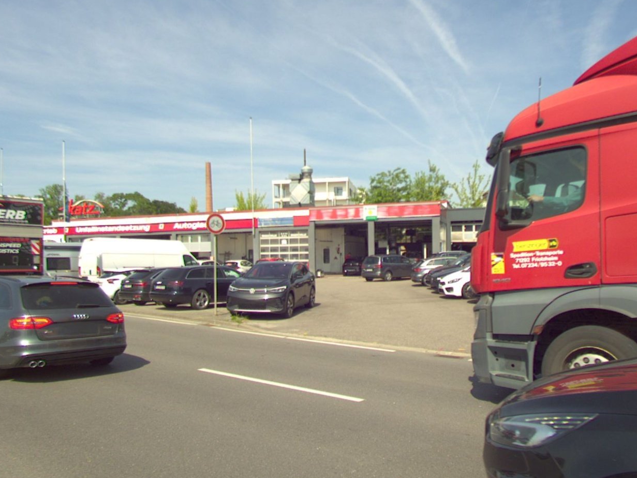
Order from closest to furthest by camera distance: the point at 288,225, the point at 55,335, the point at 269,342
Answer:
the point at 55,335 → the point at 269,342 → the point at 288,225

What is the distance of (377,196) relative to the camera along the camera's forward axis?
56.0m

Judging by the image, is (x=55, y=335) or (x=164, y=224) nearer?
(x=55, y=335)

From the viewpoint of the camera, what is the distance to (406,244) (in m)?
54.3

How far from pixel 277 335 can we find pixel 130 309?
5.75 meters

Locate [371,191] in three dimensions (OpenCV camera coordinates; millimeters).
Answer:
(5972, -5090, 58164)

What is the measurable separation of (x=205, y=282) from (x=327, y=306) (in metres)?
4.54

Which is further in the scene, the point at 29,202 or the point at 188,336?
the point at 29,202

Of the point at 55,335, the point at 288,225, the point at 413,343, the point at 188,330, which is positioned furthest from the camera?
the point at 288,225

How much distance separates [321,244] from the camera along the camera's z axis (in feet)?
146

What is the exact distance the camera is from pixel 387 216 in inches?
1444

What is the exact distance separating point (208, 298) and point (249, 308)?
9.86 feet

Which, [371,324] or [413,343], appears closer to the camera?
[413,343]

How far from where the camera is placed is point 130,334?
682cm

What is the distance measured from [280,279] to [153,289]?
4558mm

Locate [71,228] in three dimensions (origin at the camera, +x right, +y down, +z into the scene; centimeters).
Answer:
(-2579, -107, 5393)

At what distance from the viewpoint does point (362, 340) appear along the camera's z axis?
11105 mm

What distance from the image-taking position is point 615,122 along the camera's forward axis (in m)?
5.14

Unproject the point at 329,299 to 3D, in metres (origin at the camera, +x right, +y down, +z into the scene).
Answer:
(0.48, 2.53, 21.99)

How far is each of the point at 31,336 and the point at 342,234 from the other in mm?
38215

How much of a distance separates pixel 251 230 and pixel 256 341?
29.5m

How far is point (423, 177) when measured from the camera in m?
56.4

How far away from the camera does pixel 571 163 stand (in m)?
5.37
